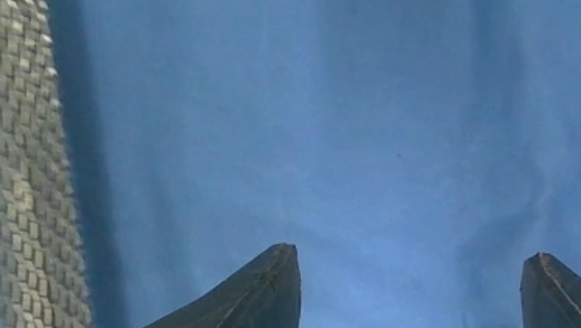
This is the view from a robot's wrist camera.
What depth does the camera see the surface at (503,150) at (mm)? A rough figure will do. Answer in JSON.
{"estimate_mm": 220}

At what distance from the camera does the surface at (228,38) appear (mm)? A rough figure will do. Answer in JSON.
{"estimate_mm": 228}

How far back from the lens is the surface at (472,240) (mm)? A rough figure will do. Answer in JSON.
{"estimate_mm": 230}

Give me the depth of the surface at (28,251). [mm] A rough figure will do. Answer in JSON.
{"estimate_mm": 213}

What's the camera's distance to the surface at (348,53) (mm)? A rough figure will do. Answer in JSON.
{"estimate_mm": 221}

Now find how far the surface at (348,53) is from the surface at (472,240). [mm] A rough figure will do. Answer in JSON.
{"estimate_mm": 78}

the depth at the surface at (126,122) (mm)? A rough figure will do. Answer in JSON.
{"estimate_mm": 242}

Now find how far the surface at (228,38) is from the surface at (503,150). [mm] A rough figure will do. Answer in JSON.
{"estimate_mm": 98}

